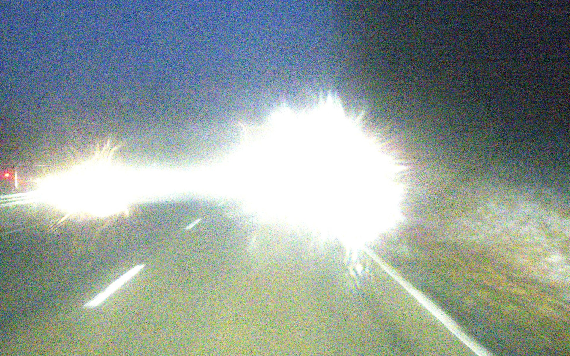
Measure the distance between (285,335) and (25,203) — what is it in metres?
53.4

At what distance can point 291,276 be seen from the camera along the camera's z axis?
13.5m

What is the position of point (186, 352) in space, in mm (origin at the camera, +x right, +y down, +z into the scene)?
(-784, 1438, 8256)

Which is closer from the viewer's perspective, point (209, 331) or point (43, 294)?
point (209, 331)

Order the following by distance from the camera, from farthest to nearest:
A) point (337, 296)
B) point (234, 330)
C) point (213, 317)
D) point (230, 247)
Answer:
point (230, 247) > point (337, 296) > point (213, 317) > point (234, 330)

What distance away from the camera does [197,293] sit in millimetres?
11778

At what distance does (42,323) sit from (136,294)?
2089 mm

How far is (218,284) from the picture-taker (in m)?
12.5

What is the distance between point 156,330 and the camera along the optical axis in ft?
30.1

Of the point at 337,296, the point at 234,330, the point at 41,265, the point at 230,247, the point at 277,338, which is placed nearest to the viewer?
the point at 277,338

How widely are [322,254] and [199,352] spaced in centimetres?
853

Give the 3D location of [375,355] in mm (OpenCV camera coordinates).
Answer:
(739, 1438, 8135)

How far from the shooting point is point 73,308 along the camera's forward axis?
10446mm

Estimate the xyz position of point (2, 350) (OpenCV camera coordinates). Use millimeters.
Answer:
(-2258, 1410, 8173)

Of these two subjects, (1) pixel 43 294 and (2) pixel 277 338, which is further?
(1) pixel 43 294

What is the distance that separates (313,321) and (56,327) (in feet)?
7.84

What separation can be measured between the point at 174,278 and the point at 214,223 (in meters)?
11.4

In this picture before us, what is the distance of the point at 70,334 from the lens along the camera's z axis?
9.00m

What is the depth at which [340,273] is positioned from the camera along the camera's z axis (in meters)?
14.0

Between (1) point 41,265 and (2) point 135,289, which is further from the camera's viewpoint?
(1) point 41,265

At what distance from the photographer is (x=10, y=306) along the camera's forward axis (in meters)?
10.8

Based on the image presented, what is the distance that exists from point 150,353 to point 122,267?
21.2ft

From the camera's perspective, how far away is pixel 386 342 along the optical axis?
874 cm
